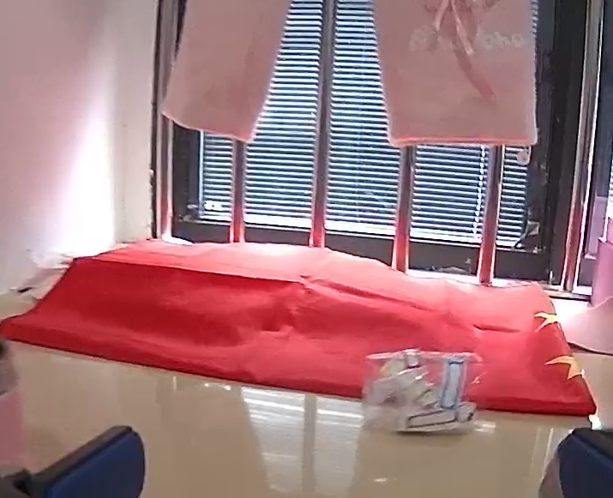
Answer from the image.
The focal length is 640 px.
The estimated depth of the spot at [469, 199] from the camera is 103 cm.
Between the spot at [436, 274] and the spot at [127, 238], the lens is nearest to the spot at [436, 274].
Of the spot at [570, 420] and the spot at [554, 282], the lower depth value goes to the spot at [570, 420].
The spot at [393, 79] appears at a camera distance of 84 cm.
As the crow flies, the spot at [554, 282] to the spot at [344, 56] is 50 cm.
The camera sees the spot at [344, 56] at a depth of 96 cm.
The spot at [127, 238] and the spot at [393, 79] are 61 cm apart.
